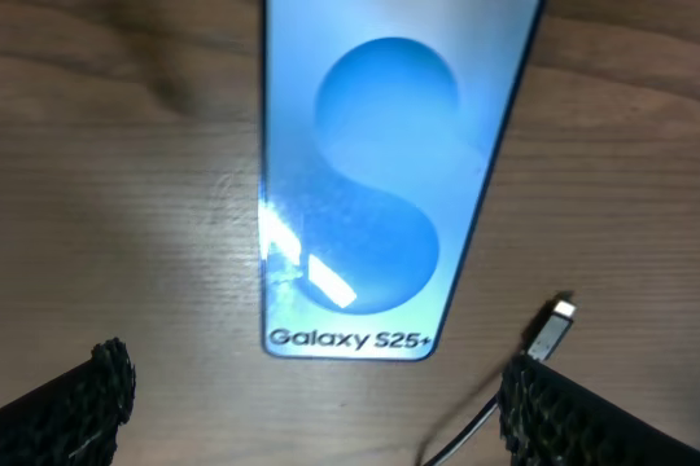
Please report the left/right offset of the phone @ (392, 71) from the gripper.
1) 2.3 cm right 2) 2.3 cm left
1)

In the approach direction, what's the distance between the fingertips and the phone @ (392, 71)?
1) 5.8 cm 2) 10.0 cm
1)

